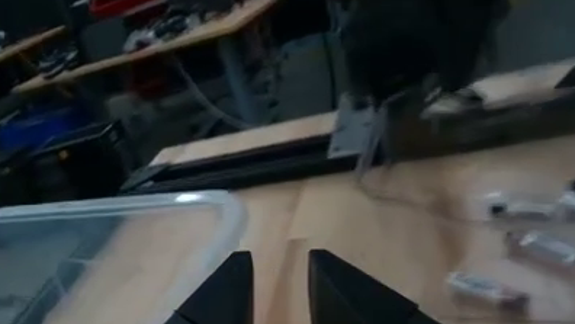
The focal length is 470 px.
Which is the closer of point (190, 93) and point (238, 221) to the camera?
point (238, 221)

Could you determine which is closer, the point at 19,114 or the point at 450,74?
the point at 450,74

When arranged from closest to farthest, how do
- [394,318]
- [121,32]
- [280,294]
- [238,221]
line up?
[394,318], [238,221], [280,294], [121,32]

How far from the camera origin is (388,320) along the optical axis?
72 millimetres

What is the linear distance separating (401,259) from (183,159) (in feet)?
1.323

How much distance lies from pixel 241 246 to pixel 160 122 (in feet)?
10.346

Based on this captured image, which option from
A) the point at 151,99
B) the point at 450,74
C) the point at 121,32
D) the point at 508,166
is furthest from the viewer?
the point at 151,99

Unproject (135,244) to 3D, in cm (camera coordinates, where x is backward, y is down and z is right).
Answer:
(-53.7, 9.8, -18.0)

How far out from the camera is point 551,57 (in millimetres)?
2488

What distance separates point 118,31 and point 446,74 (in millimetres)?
2543

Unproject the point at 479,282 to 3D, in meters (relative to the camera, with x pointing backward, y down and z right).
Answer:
(-0.333, 0.083, 0.130)

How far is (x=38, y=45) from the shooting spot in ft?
10.054

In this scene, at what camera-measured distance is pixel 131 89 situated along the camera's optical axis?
336.4cm

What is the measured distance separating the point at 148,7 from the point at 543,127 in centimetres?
290.9

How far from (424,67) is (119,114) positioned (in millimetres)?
3293

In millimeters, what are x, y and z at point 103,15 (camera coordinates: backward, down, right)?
(-3219, -1027, -1287)

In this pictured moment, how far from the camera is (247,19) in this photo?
2.362m

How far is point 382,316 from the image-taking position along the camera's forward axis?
7.3 centimetres

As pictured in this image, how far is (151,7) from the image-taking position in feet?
9.807

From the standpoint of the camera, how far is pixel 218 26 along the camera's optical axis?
7.749 feet

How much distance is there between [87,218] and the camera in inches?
11.49

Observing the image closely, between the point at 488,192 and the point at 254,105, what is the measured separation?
8.043ft

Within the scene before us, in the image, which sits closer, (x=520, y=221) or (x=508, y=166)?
(x=520, y=221)
